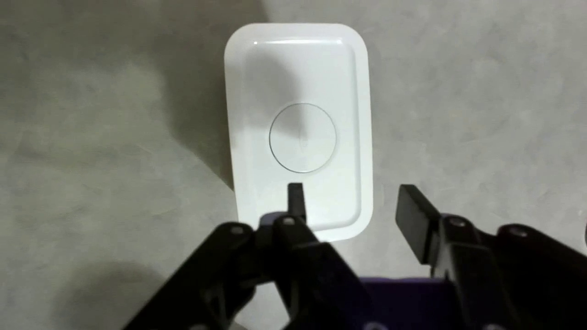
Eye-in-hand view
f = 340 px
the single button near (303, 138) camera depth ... 24.1 cm
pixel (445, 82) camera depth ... 44.5 cm
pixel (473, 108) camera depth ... 46.0 cm
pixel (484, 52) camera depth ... 45.4 cm
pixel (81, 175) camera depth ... 35.7 cm
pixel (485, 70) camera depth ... 45.8 cm
